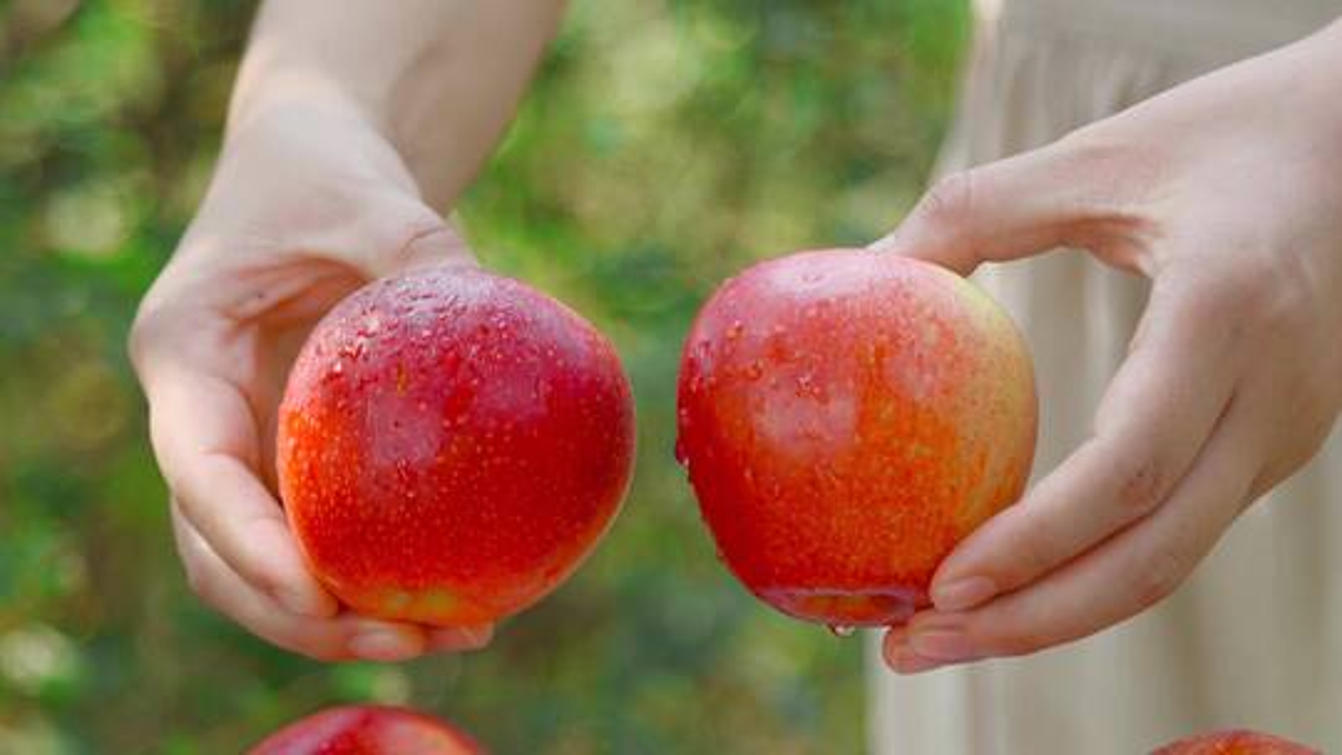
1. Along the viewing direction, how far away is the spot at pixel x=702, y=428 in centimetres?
70.4 cm
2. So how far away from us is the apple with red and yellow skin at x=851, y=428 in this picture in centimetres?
68.6 cm
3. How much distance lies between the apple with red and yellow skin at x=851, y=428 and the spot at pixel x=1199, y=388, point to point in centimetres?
7.0 cm
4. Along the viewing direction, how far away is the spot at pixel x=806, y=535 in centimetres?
69.3 cm
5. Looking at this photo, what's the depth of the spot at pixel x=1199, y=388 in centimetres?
66.5 cm
